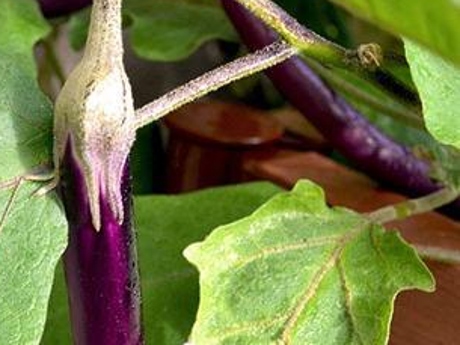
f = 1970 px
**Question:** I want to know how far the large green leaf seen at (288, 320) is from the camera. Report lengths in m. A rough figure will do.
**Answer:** Roughly 0.71 m from the viewpoint.

